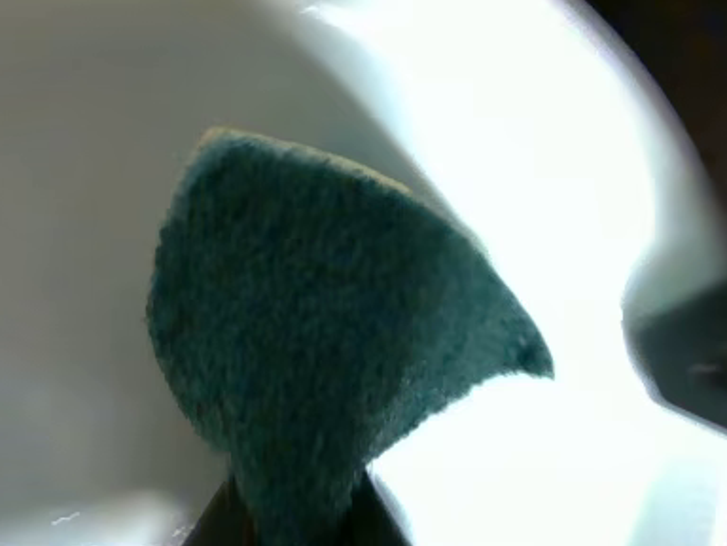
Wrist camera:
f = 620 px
1. Checking: how far is the teal sponge @ (320, 345) from my camera right now? (in mm) A rough figure will do. Answer in JSON.
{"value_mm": 83}
2. From the camera's point of view, is the point at (298, 380) more than 50 mm away? Answer in JSON.
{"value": true}
3. depth from camera for the point at (402, 65)
(in mm) A rough figure will do. Answer in JSON.
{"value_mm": 98}
